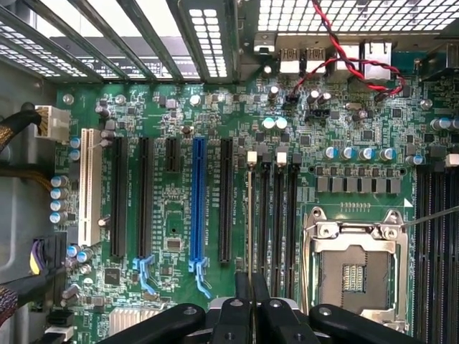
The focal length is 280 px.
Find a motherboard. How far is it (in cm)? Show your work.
Position in the image: (190, 185)
Endpoints: (53, 203), (443, 193)
Apparent size = √((443 − 53)² + (203 − 193)²) = 390 px
Real size ≈ 29.0 cm
Distance from the camera = focal length × real size / apparent size = 280 × 29.0 / 390 = 20.8 cm
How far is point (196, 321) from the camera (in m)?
0.10
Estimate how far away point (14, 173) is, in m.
0.19
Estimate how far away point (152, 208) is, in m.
0.21
